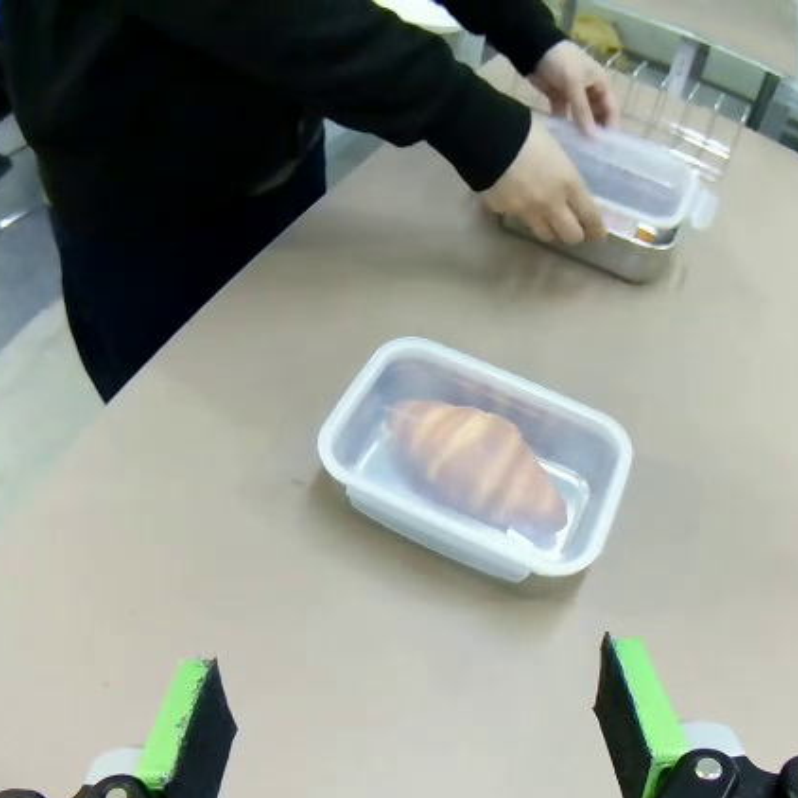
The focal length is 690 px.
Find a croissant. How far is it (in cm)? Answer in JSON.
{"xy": [469, 454], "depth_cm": 45.9}
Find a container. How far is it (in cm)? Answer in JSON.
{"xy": [579, 445], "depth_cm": 47.1}
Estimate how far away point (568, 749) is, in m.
0.389
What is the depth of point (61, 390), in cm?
164.5
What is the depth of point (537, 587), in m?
0.450
